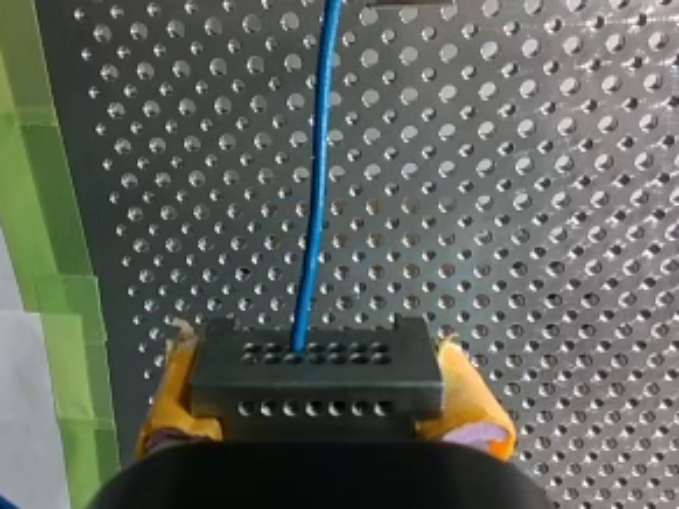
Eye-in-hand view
Comparing how far point [103, 360] and point [85, 15] are from the camera, the farther is point [103, 360].
In this image, the depth of point [159, 199] is roughly 15.9 in.
From the viewpoint of this photo, point [631, 220] is 15.4 in away.
The depth of point [19, 190] is 16.0 in.
Measured from the camera, point [530, 363] is 16.9 in away.
